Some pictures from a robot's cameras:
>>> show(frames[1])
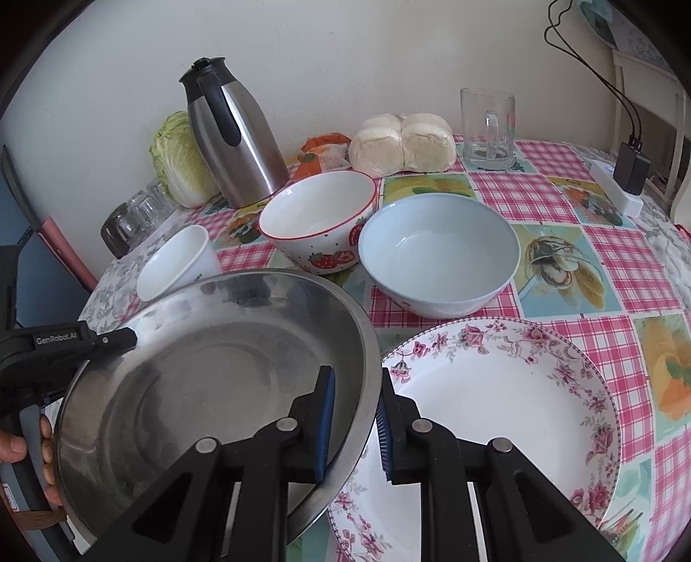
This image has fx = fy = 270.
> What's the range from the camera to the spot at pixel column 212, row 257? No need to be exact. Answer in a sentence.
As far as I can tell, the spot at pixel column 212, row 257 is 0.25 meters from the camera.
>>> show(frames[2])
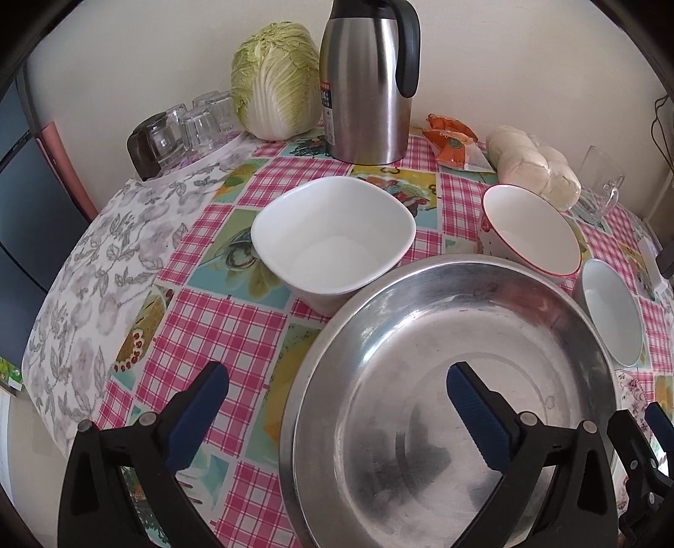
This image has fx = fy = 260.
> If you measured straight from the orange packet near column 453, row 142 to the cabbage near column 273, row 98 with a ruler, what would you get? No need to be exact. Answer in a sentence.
The vector from the orange packet near column 453, row 142 to the cabbage near column 273, row 98 has a length of 0.27 meters.
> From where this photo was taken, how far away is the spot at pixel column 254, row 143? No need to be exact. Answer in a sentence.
Seen from the camera, the spot at pixel column 254, row 143 lies at a depth of 0.40 meters.
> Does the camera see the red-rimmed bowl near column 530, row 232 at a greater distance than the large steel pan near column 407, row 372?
yes
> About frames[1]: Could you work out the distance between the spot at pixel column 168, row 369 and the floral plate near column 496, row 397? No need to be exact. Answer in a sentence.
The distance of the spot at pixel column 168, row 369 from the floral plate near column 496, row 397 is about 0.23 meters.
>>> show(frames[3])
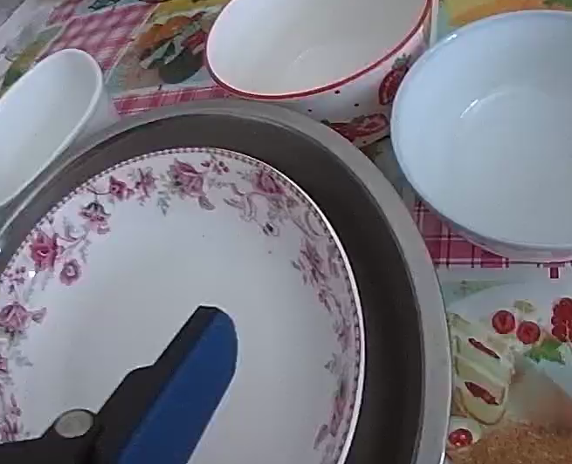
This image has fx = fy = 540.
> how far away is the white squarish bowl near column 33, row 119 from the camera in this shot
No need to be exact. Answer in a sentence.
Along the camera's viewing axis, the white squarish bowl near column 33, row 119 is 0.34 meters out.
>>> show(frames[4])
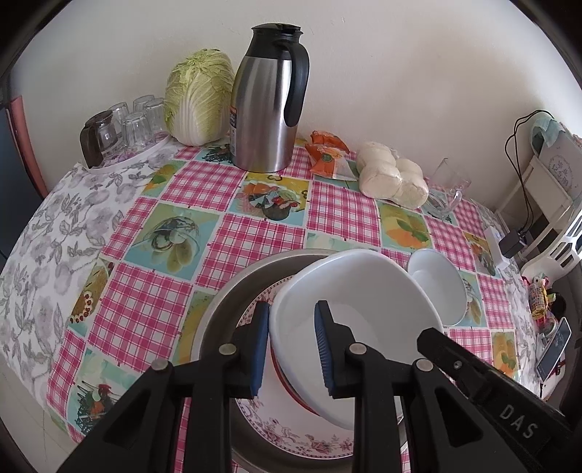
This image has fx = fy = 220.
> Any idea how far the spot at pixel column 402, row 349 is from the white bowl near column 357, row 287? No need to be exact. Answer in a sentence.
Between the spot at pixel column 402, row 349 and the white bowl near column 357, row 287, the distance is 0.06 meters.
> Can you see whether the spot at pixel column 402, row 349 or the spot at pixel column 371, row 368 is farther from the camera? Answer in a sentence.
Comparing the spot at pixel column 402, row 349 with the spot at pixel column 371, row 368, the object at greater depth is the spot at pixel column 402, row 349.
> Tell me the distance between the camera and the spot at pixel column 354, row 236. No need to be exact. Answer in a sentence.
The camera's distance to the spot at pixel column 354, row 236 comes out to 0.34 meters.
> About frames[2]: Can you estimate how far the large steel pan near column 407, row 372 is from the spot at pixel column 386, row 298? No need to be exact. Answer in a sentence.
From the spot at pixel column 386, row 298 to the large steel pan near column 407, row 372 it is 0.05 meters.
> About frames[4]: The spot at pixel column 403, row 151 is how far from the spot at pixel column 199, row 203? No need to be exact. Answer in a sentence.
The Euclidean distance from the spot at pixel column 199, row 203 to the spot at pixel column 403, row 151 measures 0.53 meters.
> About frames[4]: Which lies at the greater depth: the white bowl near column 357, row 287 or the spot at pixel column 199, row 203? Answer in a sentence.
Ranking the white bowl near column 357, row 287 and the spot at pixel column 199, row 203 by depth, the farther comes out as the spot at pixel column 199, row 203.
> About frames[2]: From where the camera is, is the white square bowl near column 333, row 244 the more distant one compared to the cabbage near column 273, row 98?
no
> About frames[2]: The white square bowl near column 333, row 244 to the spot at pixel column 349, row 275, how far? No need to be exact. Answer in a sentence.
The actual distance between the white square bowl near column 333, row 244 and the spot at pixel column 349, row 275 is close to 0.04 meters.
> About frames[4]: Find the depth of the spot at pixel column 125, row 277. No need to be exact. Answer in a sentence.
Along the camera's viewing axis, the spot at pixel column 125, row 277 is 0.24 meters out.
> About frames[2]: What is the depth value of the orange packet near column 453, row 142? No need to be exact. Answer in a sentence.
Looking through the camera, the orange packet near column 453, row 142 is about 0.29 meters away.
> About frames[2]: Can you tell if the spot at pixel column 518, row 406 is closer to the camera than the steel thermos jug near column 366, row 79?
yes
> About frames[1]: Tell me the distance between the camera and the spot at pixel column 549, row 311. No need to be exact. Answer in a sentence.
The distance between the lens and the spot at pixel column 549, row 311 is 0.17 meters.
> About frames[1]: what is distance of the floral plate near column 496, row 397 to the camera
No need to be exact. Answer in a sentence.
The distance from the camera to the floral plate near column 496, row 397 is 0.14 meters.
